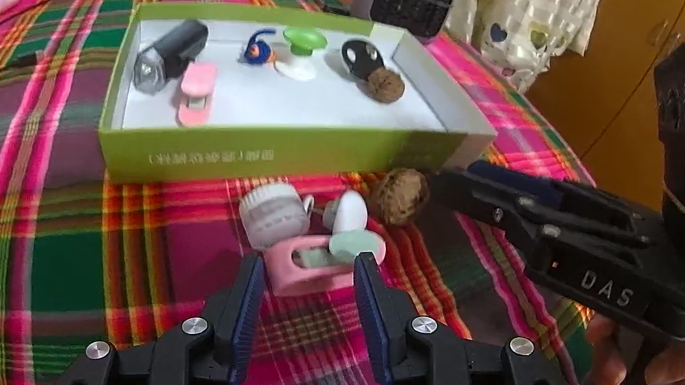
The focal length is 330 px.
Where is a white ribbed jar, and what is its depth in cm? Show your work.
Location: (273, 216)
Endpoints: (263, 183), (286, 239)
Apparent size = √((286 − 263)² + (239 − 183)²) = 61 px
Real size ≈ 2.4 cm
Depth = focal length × real size / apparent size = 330 × 2.4 / 61 = 13.0 cm
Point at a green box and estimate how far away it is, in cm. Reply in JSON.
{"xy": [297, 158], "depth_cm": 16.1}
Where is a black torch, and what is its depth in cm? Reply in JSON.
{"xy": [172, 64], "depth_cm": 17.9}
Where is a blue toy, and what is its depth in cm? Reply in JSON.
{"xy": [260, 51], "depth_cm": 22.1}
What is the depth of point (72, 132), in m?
0.15
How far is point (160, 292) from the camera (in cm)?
11.7
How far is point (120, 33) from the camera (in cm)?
22.3
